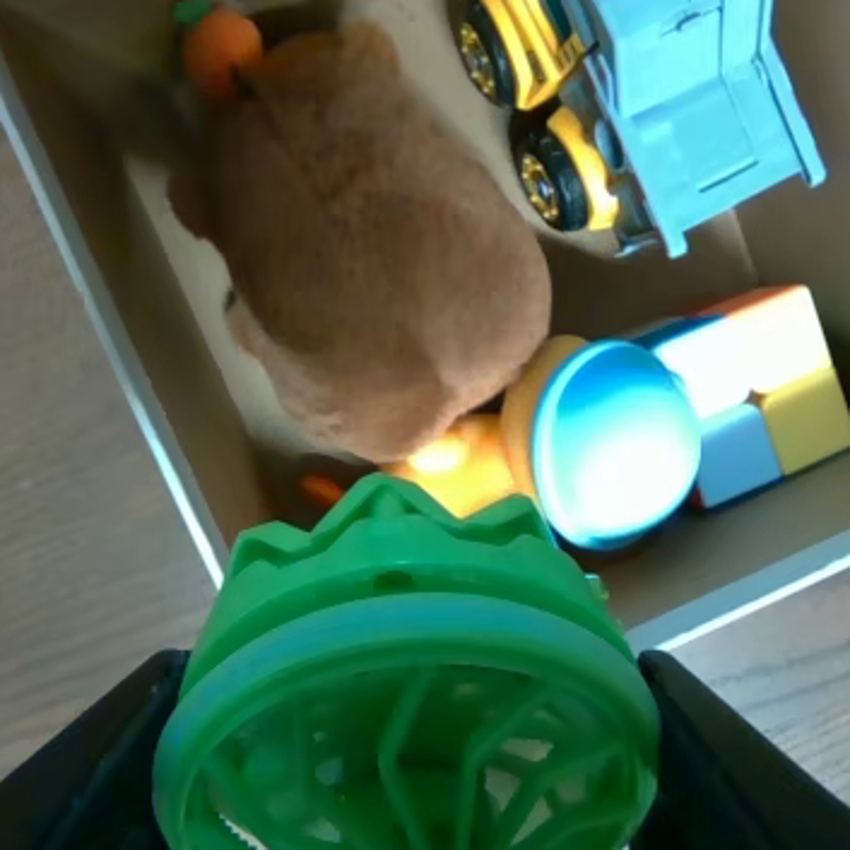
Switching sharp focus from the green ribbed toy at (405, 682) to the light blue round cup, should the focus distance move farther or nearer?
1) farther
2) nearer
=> 1
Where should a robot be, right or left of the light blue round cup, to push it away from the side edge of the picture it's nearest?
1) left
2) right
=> 2
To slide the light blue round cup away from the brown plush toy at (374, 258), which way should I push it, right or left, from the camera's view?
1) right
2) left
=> 1
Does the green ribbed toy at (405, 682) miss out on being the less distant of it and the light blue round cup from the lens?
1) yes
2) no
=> 2
